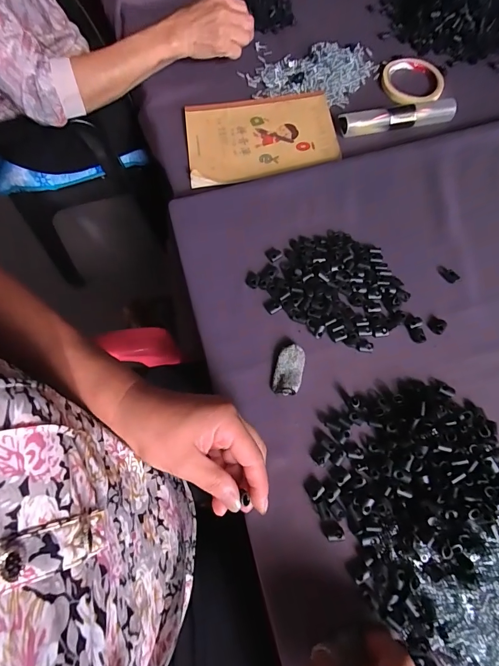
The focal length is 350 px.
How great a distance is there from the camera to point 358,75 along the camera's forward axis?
0.55 meters

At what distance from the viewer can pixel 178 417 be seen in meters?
0.26

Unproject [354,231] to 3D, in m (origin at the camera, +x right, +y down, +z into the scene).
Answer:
(0.124, -0.120, 0.411)

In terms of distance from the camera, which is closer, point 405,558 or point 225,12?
point 405,558

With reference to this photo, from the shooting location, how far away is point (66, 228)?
1.06 meters

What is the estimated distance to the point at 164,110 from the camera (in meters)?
0.54

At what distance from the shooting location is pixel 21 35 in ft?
1.52

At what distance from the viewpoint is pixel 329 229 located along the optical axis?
419mm

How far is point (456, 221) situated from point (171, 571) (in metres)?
0.48

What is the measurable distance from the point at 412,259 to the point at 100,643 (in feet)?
1.38

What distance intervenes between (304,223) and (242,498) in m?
0.31

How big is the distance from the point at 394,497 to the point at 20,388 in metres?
0.30

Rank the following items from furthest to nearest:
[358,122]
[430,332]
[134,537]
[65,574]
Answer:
[358,122] → [430,332] → [134,537] → [65,574]

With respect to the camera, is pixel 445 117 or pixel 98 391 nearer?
pixel 98 391

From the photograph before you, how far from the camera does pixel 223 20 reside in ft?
1.65

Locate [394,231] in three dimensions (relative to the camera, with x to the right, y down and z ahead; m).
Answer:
(0.170, -0.119, 0.407)

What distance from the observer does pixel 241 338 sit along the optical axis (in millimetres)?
375

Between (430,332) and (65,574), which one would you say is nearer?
(65,574)

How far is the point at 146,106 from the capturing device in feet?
1.81

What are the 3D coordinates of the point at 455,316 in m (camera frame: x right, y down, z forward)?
(0.223, -0.018, 0.377)

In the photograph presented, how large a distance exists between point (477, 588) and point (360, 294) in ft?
0.89

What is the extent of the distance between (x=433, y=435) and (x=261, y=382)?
163 millimetres

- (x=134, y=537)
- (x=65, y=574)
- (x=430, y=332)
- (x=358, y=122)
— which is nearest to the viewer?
(x=65, y=574)
